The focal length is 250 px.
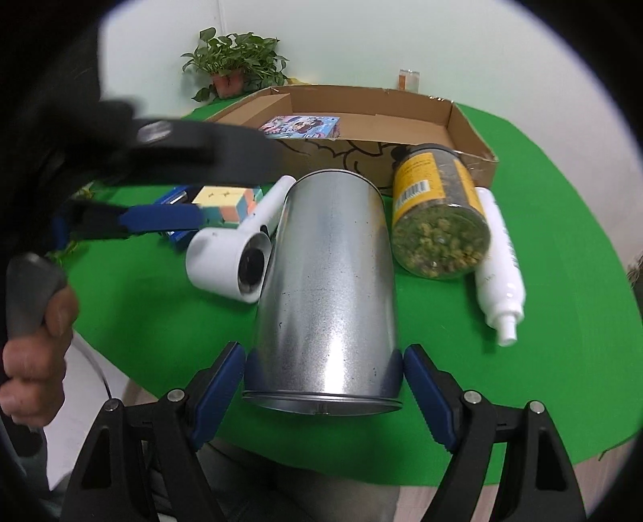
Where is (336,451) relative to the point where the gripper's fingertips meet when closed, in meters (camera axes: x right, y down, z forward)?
(0.008, 0.081, 0.005)

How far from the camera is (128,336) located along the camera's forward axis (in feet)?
0.643

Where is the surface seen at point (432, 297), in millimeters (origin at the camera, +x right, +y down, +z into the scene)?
(95, 18, 199)

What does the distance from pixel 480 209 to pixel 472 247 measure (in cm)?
3.3

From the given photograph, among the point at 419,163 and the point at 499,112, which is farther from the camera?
the point at 499,112

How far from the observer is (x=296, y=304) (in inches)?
4.57

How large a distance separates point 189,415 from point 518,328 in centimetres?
24.6

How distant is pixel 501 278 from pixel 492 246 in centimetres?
3.3

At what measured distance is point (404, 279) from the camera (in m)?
0.212

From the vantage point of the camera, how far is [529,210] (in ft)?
0.869

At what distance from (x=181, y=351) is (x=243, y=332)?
0.210ft

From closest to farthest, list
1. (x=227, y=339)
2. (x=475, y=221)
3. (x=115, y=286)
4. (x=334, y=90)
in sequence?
(x=475, y=221), (x=227, y=339), (x=115, y=286), (x=334, y=90)

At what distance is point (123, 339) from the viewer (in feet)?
0.638

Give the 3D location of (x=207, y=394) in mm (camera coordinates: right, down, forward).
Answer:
(-41, 42, 73)

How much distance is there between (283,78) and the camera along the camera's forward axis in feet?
2.883

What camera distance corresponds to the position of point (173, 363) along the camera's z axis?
0.587ft

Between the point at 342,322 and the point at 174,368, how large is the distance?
0.543ft

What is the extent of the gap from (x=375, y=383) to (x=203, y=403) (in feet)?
0.226

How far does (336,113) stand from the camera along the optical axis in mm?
524

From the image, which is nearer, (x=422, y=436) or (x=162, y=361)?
(x=422, y=436)

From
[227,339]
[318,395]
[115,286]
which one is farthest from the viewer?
[115,286]

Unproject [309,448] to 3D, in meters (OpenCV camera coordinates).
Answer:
(-0.009, 0.116, 0.137)

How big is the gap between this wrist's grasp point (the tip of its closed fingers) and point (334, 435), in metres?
0.072

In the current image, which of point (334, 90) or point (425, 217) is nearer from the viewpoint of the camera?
point (425, 217)

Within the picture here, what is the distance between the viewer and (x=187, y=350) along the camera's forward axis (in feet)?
0.610

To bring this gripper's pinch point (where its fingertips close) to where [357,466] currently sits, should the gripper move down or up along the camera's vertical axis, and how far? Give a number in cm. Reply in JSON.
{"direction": "down", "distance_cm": 8.9}

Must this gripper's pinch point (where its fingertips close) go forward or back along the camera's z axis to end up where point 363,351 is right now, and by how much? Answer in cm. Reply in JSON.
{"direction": "back", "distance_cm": 2.6}
